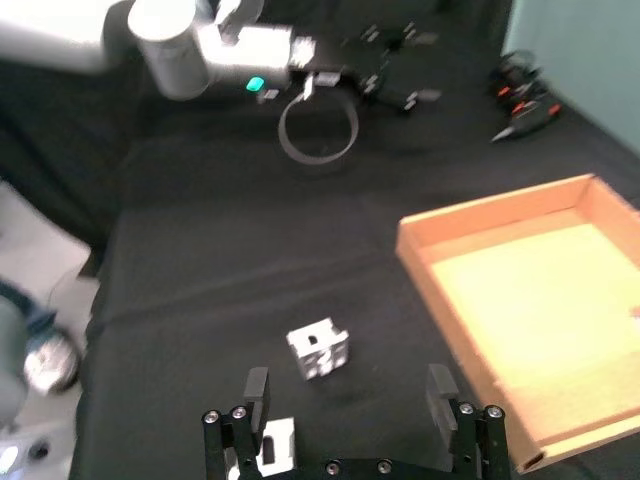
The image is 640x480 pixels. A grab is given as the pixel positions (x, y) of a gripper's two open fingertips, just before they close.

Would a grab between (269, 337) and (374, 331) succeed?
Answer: No

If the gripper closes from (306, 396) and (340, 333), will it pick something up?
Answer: Yes

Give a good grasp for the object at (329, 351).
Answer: [[321, 332], [324, 399]]

